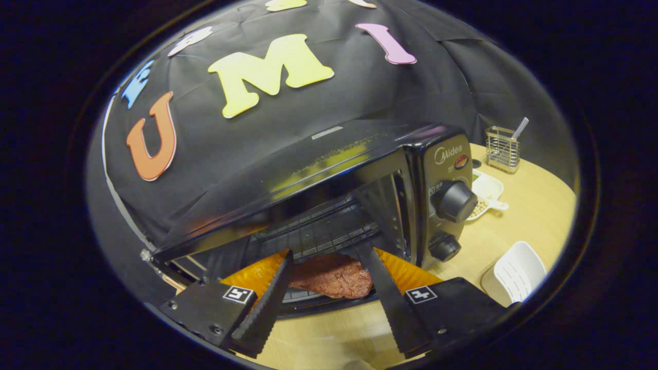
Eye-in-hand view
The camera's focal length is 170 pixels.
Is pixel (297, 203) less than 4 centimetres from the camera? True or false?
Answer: False
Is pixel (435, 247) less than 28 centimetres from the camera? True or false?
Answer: True
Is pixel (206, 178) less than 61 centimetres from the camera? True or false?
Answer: True
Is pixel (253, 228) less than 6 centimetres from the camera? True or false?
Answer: False
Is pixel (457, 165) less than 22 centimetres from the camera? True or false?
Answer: True
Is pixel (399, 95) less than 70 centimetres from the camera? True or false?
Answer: True
